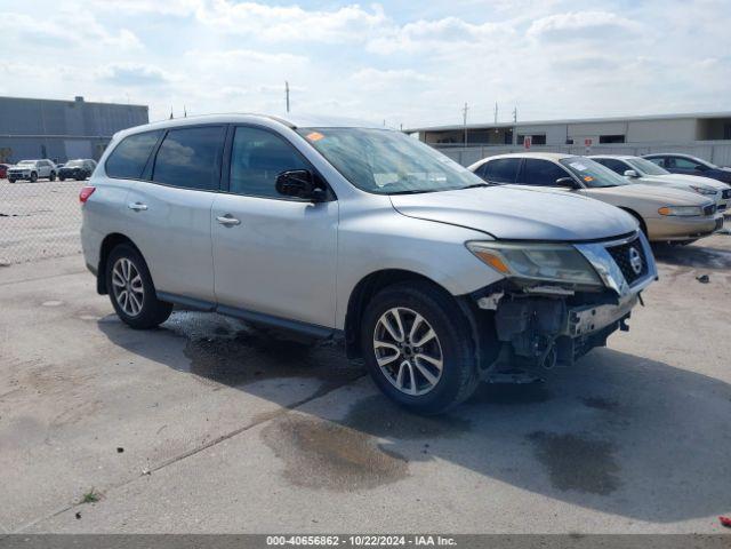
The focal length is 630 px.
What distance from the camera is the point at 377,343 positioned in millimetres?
4172

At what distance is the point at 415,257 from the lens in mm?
3812

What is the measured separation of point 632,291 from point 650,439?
0.89 m

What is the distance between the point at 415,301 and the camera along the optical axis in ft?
12.7

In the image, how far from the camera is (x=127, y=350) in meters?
5.50

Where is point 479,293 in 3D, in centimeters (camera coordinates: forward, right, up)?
(368, 66, -11)

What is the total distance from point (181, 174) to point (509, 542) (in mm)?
3996

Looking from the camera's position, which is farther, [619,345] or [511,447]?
[619,345]

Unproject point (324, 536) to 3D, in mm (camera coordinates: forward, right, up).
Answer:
(2854, -183, -1181)

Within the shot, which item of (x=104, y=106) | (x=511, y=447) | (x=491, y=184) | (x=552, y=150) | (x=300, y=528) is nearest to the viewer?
(x=300, y=528)

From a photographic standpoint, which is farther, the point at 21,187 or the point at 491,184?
the point at 21,187

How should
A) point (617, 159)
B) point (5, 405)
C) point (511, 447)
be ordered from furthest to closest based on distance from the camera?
point (617, 159) > point (5, 405) > point (511, 447)

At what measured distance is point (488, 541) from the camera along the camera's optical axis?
282cm

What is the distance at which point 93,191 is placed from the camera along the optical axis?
20.4ft

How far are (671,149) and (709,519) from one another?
3082 centimetres

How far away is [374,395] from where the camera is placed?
14.7 ft

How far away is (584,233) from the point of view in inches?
149

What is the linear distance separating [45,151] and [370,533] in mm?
67133

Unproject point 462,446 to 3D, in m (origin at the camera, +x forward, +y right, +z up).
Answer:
(3.70, 0.56, -1.00)

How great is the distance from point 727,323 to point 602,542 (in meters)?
4.32

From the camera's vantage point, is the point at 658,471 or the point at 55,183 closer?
the point at 658,471

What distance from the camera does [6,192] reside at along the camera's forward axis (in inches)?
1174

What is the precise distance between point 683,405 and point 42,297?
22.0 ft
